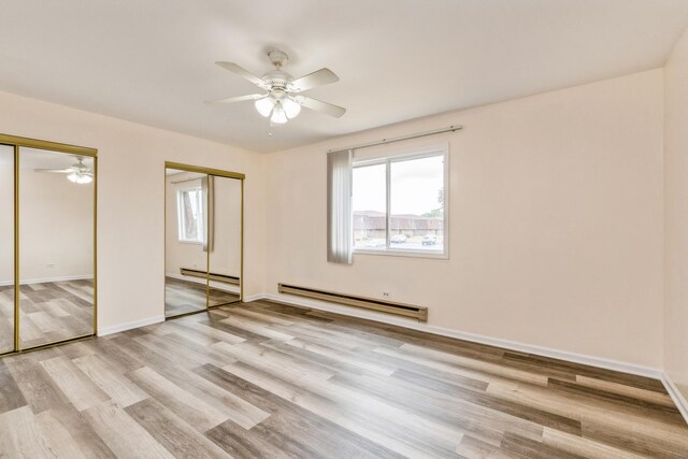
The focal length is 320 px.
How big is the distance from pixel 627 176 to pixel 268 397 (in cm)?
349

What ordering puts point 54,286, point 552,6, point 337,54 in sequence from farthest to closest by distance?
point 54,286
point 337,54
point 552,6

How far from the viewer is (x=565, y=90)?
298 centimetres

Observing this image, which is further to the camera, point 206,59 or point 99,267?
point 99,267

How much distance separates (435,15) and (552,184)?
2.02m

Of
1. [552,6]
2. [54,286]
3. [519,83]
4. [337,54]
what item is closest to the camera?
[552,6]

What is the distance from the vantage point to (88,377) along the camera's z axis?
267cm

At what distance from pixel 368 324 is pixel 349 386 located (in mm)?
1612

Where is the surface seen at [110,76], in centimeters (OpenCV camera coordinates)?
(-201, -131, 273)

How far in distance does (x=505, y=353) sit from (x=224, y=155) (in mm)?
4625

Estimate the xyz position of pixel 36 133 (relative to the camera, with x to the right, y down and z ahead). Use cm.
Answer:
(-315, -98, 326)

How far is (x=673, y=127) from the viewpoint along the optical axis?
7.84ft

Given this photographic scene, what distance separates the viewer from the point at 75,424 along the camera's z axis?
2.06 metres

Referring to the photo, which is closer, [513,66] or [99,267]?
[513,66]

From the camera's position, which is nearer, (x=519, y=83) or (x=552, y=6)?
(x=552, y=6)

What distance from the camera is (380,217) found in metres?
4.36

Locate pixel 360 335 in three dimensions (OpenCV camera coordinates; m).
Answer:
(0.19, 1.24, 3.70)

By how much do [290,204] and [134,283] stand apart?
241 centimetres

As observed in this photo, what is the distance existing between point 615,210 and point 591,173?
0.38 metres

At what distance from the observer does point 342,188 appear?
14.9 ft

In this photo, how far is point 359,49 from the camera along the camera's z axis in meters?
2.33

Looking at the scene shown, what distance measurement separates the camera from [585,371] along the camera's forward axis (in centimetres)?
279

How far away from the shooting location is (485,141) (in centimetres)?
342
